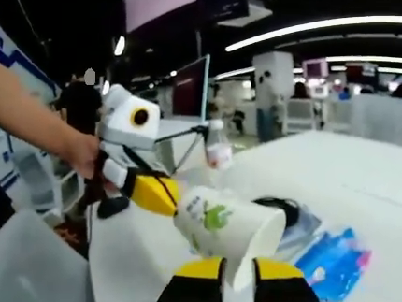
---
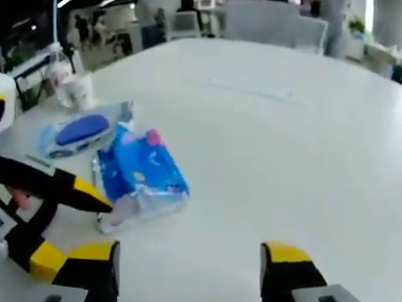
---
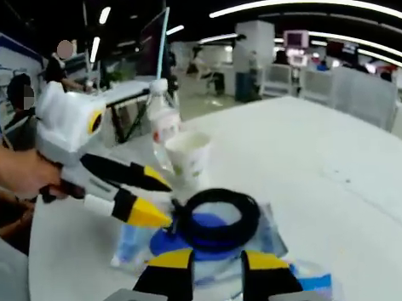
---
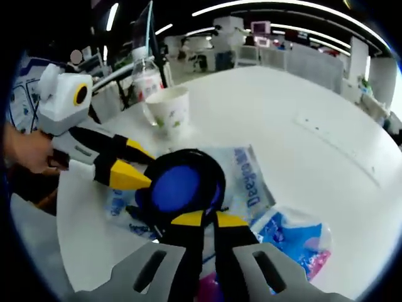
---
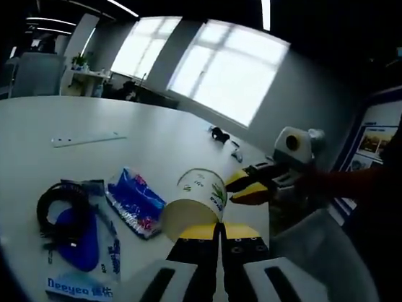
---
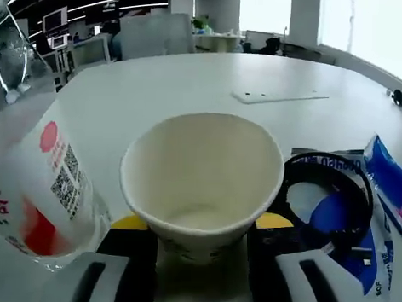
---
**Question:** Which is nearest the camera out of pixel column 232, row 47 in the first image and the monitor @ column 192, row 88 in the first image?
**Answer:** monitor @ column 192, row 88 in the first image

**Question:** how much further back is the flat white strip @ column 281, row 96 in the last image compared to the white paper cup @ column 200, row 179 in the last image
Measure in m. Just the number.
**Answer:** 0.23

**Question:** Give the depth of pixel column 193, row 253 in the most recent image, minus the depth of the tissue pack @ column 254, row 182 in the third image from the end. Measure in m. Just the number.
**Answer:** -0.05

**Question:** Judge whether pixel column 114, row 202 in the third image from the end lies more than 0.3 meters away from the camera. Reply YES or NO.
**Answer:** NO

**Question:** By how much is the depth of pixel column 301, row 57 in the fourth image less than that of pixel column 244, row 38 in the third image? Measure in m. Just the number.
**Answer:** 2.44

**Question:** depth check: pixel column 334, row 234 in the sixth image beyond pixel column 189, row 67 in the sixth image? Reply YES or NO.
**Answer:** NO

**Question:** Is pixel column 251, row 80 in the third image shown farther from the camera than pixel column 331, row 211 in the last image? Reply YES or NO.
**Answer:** YES

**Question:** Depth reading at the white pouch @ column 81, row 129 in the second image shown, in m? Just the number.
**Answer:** 0.32

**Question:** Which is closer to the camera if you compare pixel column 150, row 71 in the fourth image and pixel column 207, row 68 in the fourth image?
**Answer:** pixel column 150, row 71 in the fourth image

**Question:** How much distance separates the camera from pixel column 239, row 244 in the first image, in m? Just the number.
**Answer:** 0.12

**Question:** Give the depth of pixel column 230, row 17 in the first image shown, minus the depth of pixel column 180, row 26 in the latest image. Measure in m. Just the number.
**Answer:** -0.33

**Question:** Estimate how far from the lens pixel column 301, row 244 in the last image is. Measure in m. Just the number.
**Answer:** 0.07

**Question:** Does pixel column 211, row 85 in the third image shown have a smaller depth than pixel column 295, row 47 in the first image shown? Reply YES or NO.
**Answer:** YES

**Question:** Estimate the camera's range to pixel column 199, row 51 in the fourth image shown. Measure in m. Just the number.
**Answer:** 3.18

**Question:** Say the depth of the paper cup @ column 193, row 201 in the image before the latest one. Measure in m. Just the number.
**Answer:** 0.11

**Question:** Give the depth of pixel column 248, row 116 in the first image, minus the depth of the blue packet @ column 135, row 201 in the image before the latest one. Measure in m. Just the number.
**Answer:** 4.06

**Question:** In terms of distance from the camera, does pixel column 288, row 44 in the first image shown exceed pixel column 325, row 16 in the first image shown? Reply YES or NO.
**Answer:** YES

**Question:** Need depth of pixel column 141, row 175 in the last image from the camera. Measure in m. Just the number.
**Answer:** 0.09

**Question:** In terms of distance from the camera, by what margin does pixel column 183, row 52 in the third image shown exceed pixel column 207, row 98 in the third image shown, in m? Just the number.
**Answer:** 1.08

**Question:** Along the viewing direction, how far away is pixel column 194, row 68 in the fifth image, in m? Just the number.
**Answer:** 2.54

